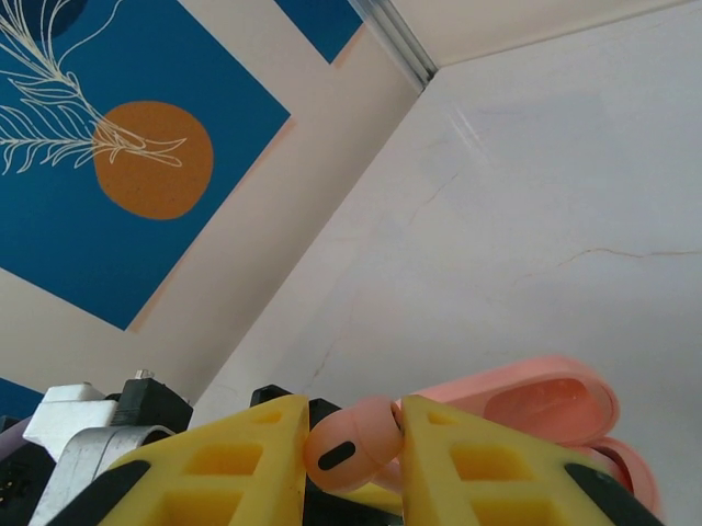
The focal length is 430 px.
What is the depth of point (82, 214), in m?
0.56
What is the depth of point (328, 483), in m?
0.09
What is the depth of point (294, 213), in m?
0.71
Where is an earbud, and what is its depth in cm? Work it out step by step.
Location: (357, 441)
Edge pixels: (308, 475), (400, 413)
Apparent span = √((400 − 308)² + (475 − 413)²) = 111 px
True span ≈ 2.2 cm
Depth = focal length × true span / apparent span = 430 × 2.2 / 111 = 8.5 cm
